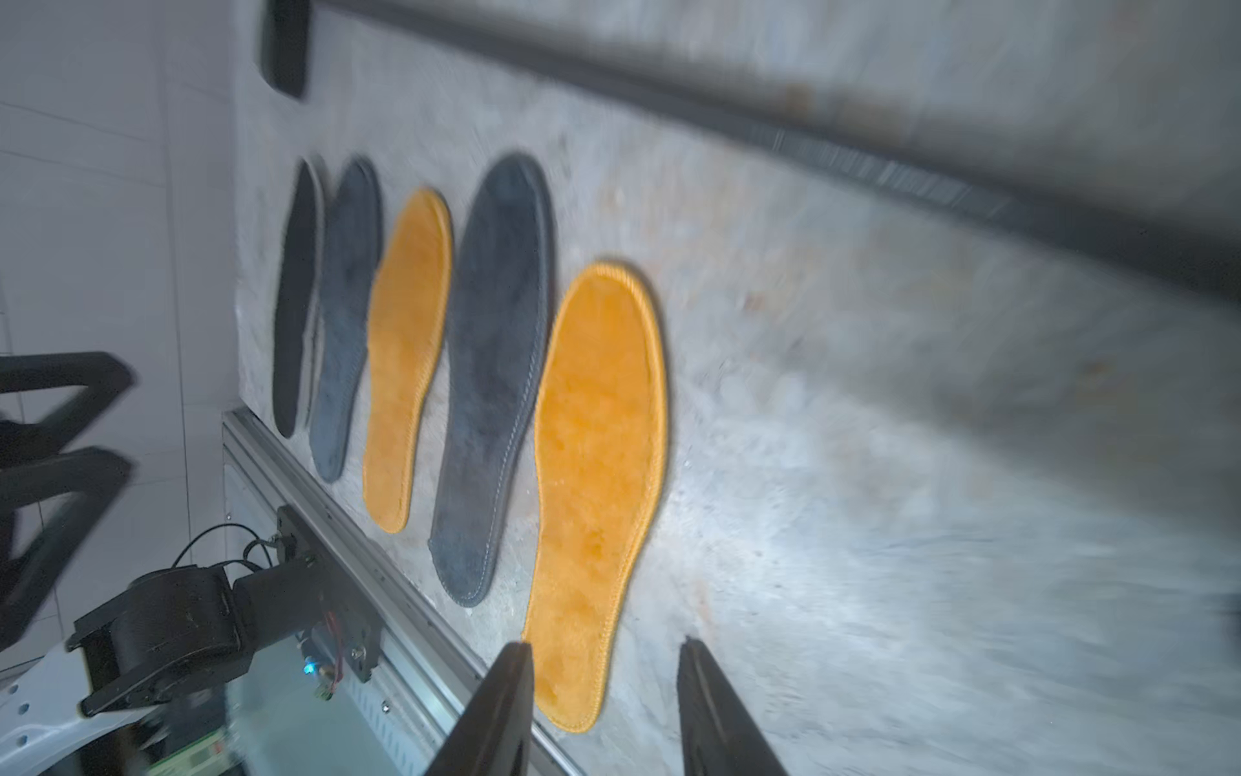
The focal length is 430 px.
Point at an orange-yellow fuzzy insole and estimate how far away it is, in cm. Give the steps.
Position in the image: (601, 416)
Edge pixels: (584, 730), (609, 264)
Size in pixels = √((609 − 584)² + (730 − 264)²) = 467 px
Real size ≈ 23.6 cm
Depth = focal length × real size / size in pixels = 430 × 23.6 / 467 = 21.7 cm
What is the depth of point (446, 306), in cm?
27.8
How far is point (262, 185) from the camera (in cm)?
43.1
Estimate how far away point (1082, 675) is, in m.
0.12
